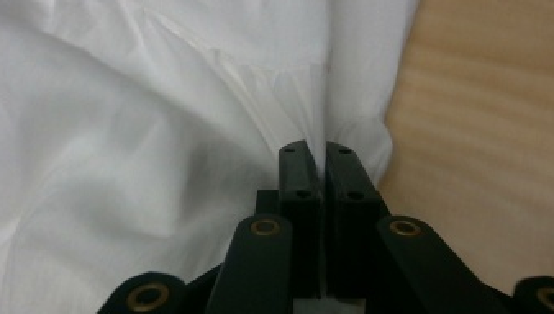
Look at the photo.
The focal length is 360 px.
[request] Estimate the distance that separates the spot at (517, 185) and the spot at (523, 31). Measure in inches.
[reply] It comes to 2.5 in.
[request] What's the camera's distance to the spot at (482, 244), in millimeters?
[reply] About 132 mm from the camera.
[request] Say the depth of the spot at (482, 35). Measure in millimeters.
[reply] The spot at (482, 35) sits about 148 mm away.
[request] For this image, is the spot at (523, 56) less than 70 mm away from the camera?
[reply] no
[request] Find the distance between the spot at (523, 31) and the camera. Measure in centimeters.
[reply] Its depth is about 14.5 cm.
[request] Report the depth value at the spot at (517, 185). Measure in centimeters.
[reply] It's 13.5 cm away.
